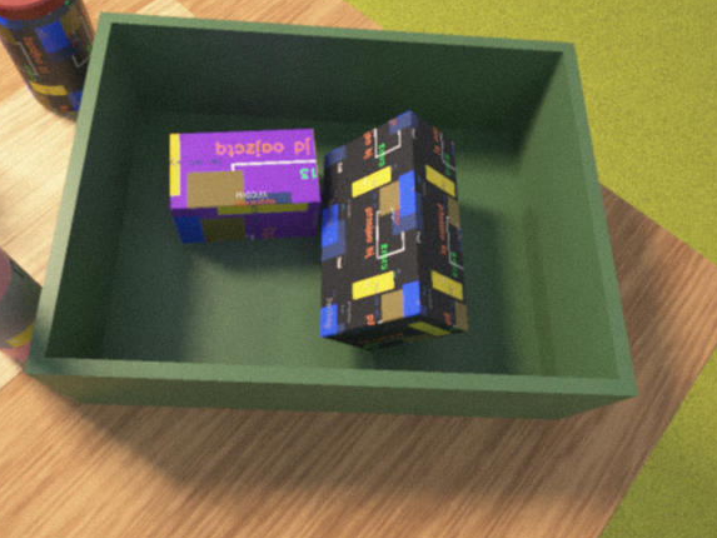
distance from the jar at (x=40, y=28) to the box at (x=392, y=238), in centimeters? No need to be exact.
33 centimeters
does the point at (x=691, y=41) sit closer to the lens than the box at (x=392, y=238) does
Nope
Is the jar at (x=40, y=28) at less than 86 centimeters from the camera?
Yep
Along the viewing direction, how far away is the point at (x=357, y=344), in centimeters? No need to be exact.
50 centimeters
